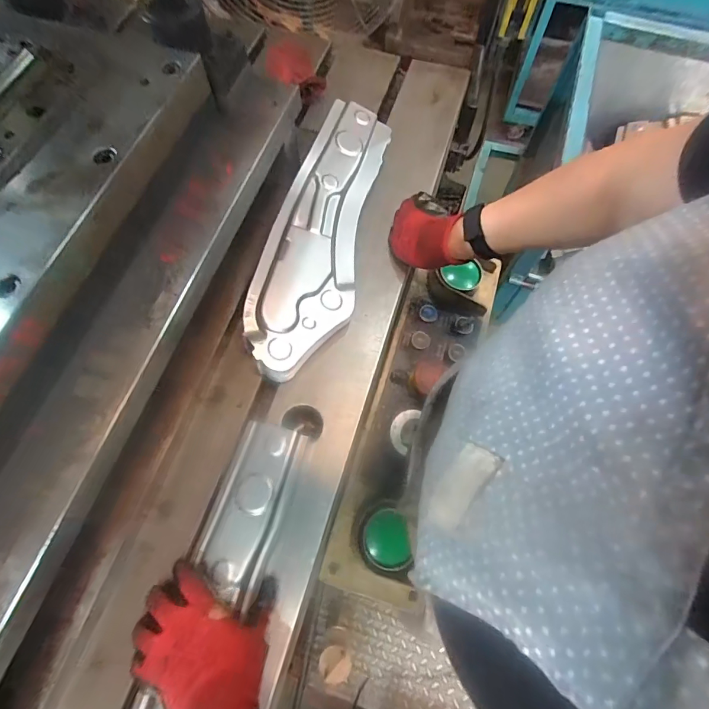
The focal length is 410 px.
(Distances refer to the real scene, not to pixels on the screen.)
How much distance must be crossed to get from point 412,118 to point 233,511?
2.181 feet

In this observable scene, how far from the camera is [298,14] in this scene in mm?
2267

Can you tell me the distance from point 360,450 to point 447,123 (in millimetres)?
575

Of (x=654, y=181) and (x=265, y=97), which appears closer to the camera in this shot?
(x=654, y=181)

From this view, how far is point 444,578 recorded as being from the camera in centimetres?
20.3

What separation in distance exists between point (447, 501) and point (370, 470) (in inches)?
13.80

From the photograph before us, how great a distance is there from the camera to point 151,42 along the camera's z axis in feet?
1.44

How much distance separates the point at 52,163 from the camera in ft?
1.25

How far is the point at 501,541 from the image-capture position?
18.5 centimetres

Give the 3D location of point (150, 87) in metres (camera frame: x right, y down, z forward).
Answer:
(-0.213, -0.279, 0.429)

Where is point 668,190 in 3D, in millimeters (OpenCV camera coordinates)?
(251, -131, 328)

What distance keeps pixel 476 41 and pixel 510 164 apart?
59.17 inches

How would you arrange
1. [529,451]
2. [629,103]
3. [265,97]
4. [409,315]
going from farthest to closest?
[629,103], [409,315], [265,97], [529,451]

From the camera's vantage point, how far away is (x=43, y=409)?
38.4 cm

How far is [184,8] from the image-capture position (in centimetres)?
45.5

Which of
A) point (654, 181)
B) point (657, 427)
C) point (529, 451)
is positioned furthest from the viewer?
point (654, 181)

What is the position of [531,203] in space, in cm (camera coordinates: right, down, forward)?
(17.6, -15.0, 40.7)

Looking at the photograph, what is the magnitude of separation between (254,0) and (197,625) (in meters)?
2.81

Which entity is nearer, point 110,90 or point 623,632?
point 623,632

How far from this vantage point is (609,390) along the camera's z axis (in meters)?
0.18

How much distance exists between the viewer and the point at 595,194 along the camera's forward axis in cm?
35.9

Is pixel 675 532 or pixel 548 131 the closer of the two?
pixel 675 532

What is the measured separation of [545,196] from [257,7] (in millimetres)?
2626
